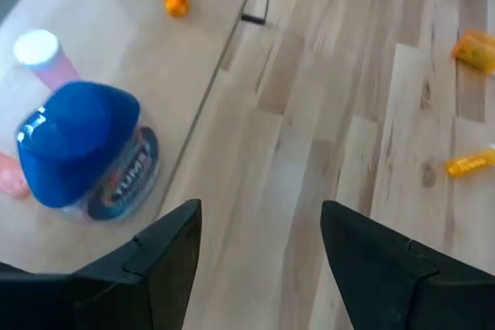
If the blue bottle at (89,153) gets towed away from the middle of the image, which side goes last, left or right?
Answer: right
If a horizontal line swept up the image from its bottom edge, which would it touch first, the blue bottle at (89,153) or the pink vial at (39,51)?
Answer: the blue bottle
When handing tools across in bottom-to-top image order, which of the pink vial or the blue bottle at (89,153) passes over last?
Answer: the pink vial
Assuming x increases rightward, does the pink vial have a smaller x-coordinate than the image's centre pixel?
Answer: yes
